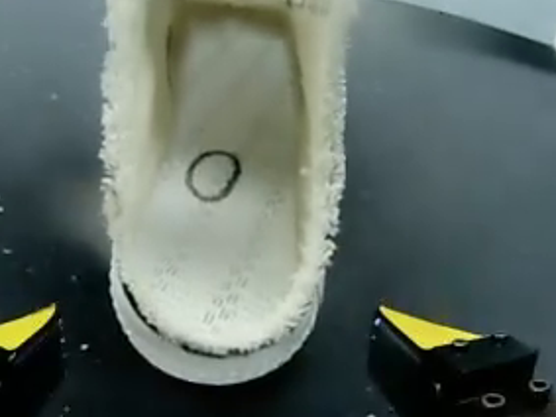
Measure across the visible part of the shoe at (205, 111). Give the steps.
True span ~ 7.7 cm
Opposite edges: (105, 108), (343, 116)
Span in pixels = sqrt((343 - 105)**2 + (116 - 108)**2) = 238 px
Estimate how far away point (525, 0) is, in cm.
37.0
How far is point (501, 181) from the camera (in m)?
0.22
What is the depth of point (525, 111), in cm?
28.0
